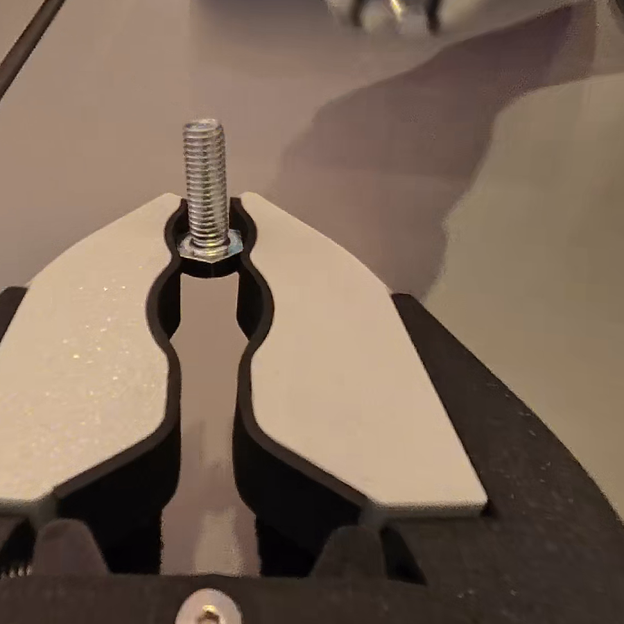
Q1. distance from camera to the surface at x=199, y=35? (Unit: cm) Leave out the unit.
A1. 36.7

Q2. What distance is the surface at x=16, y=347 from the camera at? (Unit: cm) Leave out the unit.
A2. 7.8

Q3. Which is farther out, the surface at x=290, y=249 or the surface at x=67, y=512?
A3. surface at x=290, y=249

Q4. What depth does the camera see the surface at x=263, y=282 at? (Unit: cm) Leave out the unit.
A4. 9.8

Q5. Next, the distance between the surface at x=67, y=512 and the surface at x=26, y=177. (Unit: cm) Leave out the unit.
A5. 32.4

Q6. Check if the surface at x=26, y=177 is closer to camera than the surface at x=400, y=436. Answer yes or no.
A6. No

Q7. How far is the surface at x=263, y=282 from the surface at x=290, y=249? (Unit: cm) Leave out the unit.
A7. 1.2

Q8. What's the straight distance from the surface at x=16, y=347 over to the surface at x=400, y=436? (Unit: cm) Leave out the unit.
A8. 5.5

